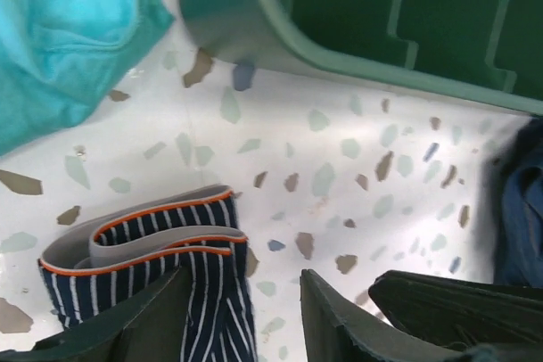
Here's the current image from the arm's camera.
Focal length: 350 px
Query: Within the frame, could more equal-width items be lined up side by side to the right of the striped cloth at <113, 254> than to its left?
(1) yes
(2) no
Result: 1
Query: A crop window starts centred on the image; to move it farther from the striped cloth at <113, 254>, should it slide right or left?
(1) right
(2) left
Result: 1
